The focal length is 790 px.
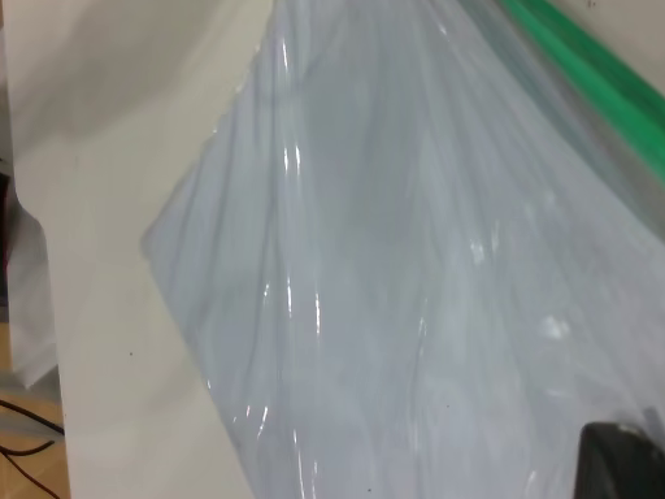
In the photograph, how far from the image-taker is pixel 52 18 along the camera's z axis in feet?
1.758

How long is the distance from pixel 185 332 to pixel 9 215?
0.826 m

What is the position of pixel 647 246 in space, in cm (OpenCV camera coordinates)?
(9.3, -0.1, 23.3)

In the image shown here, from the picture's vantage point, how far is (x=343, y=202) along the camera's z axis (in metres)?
0.322

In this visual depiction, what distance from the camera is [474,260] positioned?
27.0 cm

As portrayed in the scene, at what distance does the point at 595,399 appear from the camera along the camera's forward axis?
0.753 feet

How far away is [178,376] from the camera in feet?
1.162

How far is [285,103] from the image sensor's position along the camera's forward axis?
1.177 ft

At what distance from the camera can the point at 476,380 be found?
26.0 centimetres

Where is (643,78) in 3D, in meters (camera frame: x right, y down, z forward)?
(0.097, -0.053, 0.249)

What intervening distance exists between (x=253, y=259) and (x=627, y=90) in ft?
0.551

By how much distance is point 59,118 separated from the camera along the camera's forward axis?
494mm

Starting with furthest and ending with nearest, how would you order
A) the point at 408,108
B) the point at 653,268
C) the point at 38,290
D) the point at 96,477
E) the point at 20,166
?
1. the point at 38,290
2. the point at 20,166
3. the point at 96,477
4. the point at 408,108
5. the point at 653,268

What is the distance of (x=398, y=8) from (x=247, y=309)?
0.141m

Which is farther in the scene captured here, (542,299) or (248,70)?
(248,70)

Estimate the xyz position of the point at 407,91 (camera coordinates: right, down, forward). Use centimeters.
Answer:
(2.9, -6.2, 31.2)

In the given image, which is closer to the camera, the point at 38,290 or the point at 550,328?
the point at 550,328

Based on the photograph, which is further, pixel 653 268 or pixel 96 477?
pixel 96 477

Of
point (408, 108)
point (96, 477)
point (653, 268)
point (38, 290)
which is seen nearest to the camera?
point (653, 268)

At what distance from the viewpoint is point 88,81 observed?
482 millimetres

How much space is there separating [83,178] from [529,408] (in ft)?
1.001
